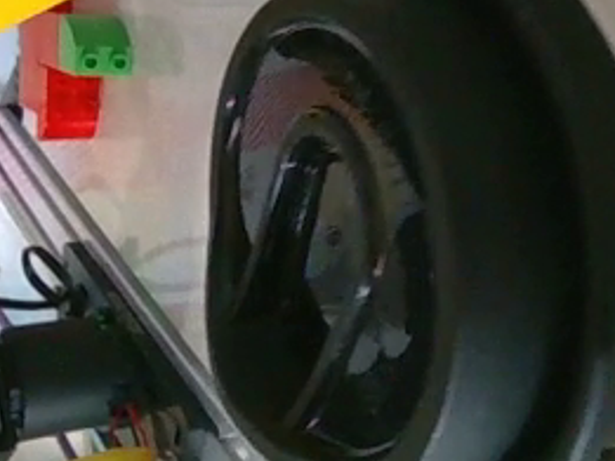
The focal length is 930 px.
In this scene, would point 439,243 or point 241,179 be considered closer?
point 439,243

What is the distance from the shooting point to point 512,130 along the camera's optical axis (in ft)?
0.334

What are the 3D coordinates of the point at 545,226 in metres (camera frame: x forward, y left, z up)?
(0.101, -0.026, 0.000)

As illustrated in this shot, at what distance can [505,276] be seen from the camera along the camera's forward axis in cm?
10.0

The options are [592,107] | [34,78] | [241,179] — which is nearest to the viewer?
[592,107]

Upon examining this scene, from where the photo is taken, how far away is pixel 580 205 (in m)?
0.099

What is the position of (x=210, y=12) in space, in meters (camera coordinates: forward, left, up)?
(0.430, 0.045, 0.102)

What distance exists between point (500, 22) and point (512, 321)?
0.035m

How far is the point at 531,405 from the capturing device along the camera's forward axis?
104 millimetres

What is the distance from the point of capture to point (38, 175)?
672 mm

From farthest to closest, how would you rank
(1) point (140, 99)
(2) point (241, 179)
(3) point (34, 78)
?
(3) point (34, 78) > (1) point (140, 99) > (2) point (241, 179)

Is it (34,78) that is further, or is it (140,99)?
(34,78)

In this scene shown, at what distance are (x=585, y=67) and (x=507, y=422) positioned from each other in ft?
0.134

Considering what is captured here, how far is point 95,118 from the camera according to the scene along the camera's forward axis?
22.26 inches

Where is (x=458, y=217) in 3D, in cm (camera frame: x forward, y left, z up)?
(9.9, -1.6, 0.1)

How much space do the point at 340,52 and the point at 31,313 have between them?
63.0cm

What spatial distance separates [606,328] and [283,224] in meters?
0.055

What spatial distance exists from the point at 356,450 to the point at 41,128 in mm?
477

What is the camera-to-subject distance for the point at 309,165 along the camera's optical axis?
0.431 ft

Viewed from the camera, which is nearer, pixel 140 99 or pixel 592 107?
pixel 592 107

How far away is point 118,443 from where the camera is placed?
53.4 cm

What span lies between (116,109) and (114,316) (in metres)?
0.119

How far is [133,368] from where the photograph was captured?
51.9 cm
